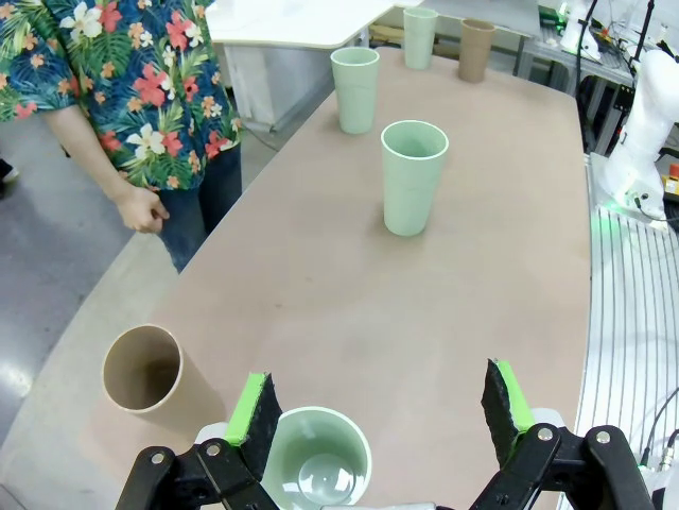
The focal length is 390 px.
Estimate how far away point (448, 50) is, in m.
3.16
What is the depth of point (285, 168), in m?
0.70
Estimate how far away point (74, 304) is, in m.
1.58
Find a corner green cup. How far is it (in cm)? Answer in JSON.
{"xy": [354, 64], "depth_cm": 62.1}
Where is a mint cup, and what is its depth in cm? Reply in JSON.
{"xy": [418, 18], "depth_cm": 80.2}
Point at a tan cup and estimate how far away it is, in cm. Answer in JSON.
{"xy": [477, 32], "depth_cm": 76.8}
